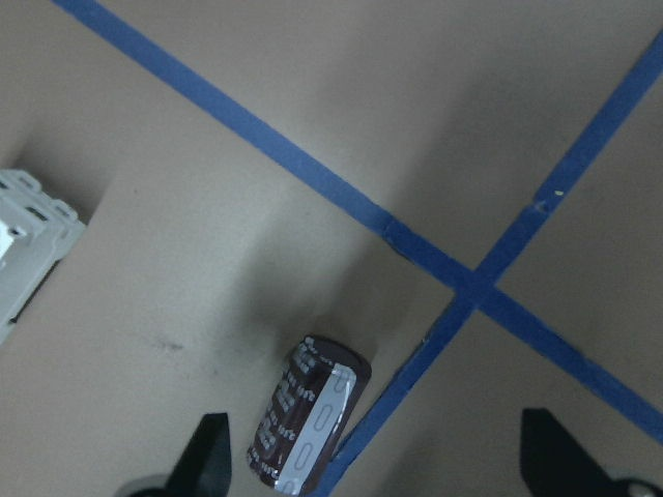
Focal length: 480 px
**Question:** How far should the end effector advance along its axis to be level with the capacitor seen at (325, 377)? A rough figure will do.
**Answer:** 2cm

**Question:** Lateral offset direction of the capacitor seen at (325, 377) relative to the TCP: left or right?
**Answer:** left

